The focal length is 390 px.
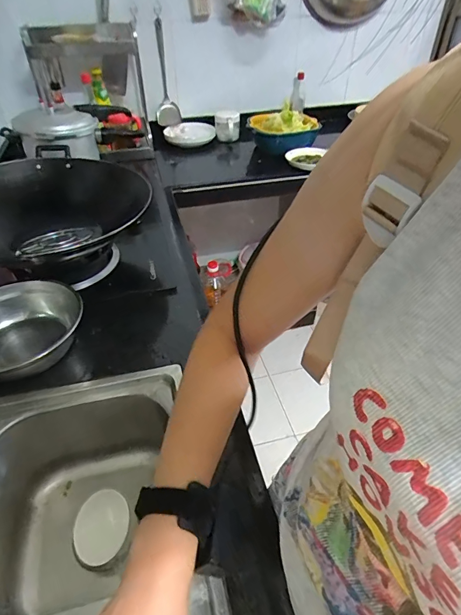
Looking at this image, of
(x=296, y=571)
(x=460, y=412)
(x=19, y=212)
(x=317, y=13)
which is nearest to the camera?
(x=460, y=412)

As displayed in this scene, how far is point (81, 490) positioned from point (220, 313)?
53.1 cm

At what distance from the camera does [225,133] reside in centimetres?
146.2

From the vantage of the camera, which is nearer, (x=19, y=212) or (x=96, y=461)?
(x=96, y=461)

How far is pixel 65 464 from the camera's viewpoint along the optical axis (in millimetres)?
714

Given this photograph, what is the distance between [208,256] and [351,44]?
106.0cm

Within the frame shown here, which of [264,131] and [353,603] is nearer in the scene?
[353,603]

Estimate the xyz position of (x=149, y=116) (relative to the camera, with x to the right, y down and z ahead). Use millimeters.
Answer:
(-288, -678, 1378)

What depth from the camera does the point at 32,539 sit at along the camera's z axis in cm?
62.9

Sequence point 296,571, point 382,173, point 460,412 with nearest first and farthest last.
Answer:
point 460,412
point 382,173
point 296,571

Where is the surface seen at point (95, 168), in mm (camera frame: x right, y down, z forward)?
(-338, -349, 971)

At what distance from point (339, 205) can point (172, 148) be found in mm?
1373

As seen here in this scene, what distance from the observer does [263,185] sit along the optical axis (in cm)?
133.9

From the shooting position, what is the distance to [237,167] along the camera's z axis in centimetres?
151.0

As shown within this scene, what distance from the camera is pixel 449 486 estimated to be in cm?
18.9

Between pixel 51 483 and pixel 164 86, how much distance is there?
51.48 inches

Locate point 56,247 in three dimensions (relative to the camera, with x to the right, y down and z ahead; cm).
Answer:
(-35.4, -12.2, 79.1)

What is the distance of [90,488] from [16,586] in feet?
0.558

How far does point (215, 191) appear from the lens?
129.3cm

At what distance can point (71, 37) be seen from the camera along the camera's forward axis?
95.8cm

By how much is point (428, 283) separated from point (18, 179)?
0.987 m

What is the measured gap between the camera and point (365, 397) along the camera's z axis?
237 mm

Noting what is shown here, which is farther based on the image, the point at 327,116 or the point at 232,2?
the point at 327,116
